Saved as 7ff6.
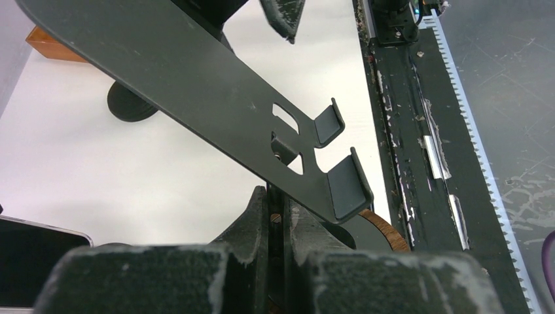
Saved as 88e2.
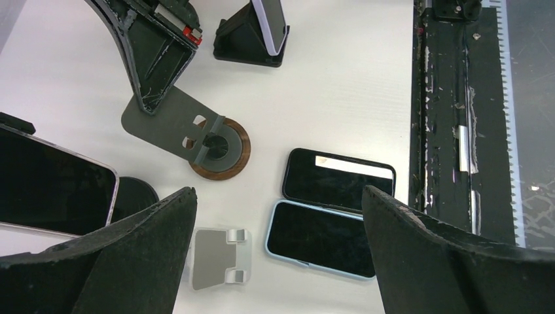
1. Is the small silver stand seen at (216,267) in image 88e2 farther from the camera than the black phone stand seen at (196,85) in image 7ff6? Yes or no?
Yes.
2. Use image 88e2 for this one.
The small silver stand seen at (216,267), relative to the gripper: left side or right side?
Left.
